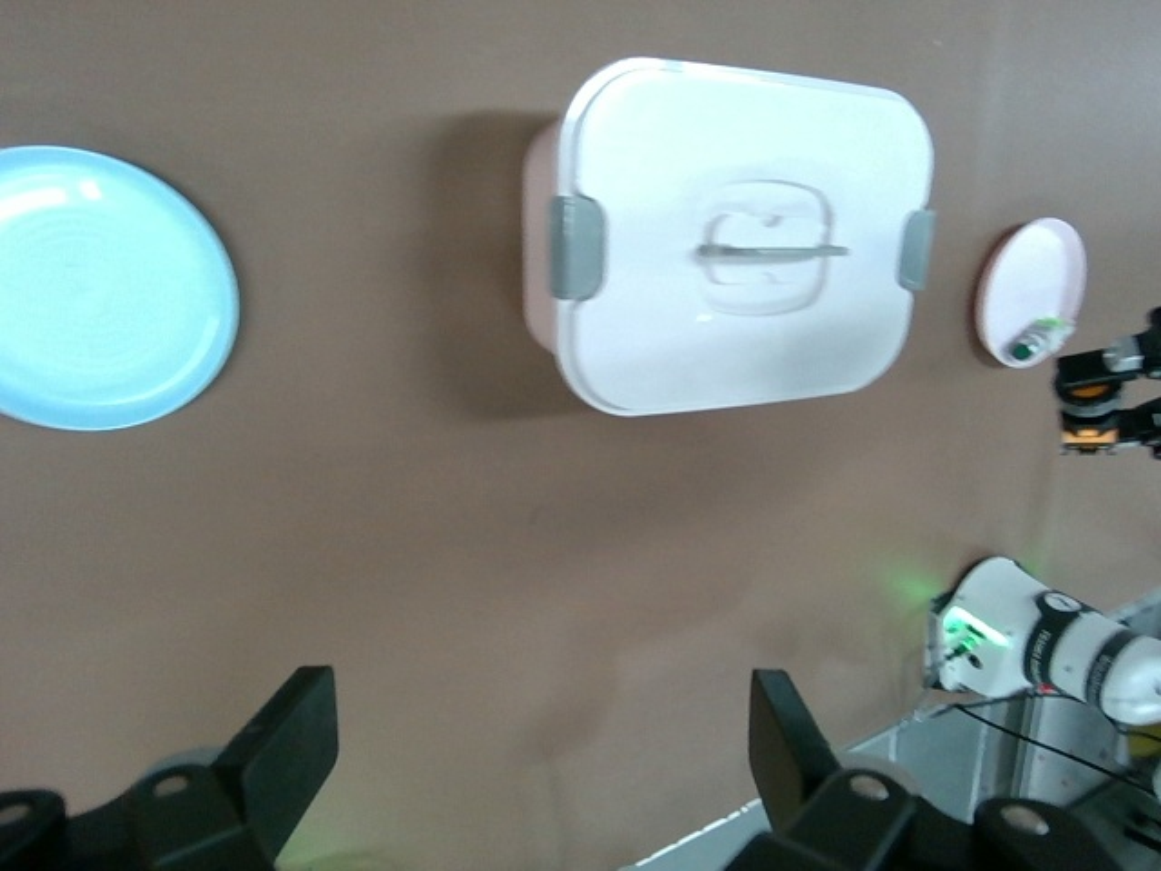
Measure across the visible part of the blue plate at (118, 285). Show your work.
Actual size ~ 17.8 cm
Edges: (119, 162), (119, 427)
Size in pixels = 427 - 162 = 265 px
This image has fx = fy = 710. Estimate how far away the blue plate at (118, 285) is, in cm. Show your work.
Depth = focal length * actual size / size in pixels = 710 * 17.8 / 265 = 47.7 cm
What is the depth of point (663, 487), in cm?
73.3
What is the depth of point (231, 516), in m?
0.559
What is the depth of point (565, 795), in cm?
80.2
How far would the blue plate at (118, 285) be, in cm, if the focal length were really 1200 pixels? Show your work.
Depth = focal length * actual size / size in pixels = 1200 * 17.8 / 265 = 80.6 cm
